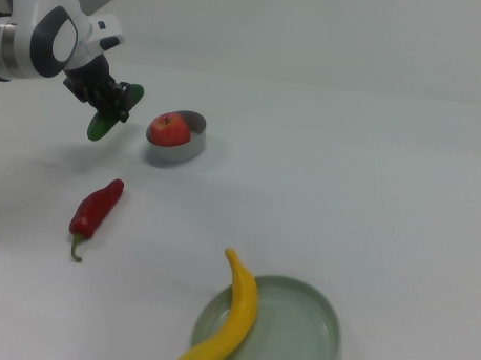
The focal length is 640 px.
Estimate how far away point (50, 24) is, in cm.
94.4
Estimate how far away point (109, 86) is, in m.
1.136
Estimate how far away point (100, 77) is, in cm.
111.5
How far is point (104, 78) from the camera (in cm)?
112.5
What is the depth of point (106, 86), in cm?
113.5
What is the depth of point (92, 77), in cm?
110.5
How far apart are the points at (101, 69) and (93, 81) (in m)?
0.024
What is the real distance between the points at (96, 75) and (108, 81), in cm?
3.7
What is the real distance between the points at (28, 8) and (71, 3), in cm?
8.3
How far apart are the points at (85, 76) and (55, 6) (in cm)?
16.2
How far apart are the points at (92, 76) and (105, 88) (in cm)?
4.5
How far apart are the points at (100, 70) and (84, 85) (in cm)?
3.8
